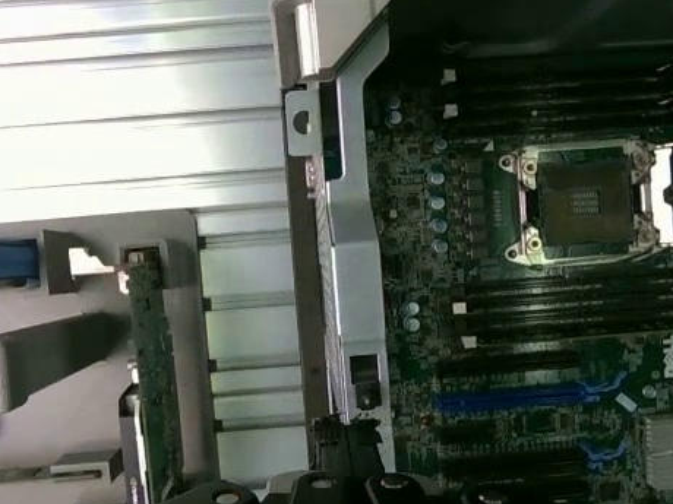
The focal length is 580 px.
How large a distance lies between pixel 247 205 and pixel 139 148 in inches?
3.08

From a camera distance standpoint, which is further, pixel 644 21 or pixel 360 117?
pixel 644 21

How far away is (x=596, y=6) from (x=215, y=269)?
257 millimetres

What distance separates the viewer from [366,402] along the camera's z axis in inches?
7.90

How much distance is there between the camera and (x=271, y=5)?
0.21 meters

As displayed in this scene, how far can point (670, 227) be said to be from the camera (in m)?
0.35

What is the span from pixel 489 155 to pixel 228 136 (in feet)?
0.53

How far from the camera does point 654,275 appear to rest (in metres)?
0.36

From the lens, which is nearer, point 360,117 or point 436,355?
point 360,117

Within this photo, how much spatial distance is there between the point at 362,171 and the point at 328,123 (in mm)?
22

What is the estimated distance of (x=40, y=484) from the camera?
0.33 m

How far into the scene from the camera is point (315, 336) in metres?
0.35

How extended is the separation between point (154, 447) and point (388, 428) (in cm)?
15.1

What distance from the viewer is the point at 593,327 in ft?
1.18

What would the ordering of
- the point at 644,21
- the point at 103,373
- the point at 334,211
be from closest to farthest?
the point at 334,211 < the point at 644,21 < the point at 103,373

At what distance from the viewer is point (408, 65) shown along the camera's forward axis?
35.2 cm

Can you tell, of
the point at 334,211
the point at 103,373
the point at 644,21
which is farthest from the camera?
the point at 103,373

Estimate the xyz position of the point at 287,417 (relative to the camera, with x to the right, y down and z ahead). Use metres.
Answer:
(-0.032, 0.107, 0.369)

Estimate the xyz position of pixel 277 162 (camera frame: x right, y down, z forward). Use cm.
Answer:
(-3.8, -5.7, 36.8)

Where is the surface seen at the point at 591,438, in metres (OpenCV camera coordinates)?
(0.160, 0.118, 0.361)

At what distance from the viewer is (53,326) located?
288 millimetres

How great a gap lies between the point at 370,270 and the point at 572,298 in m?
0.21

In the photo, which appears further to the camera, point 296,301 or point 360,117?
point 296,301
